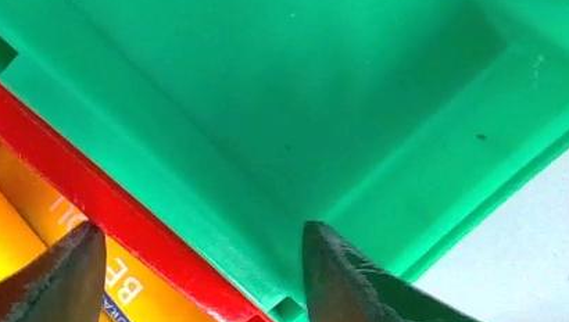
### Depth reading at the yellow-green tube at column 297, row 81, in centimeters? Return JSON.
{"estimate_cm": null}

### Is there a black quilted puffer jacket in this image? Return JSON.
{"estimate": false}

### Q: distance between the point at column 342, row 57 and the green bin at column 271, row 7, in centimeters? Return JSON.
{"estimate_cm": 3.1}

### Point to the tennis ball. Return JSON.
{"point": null}

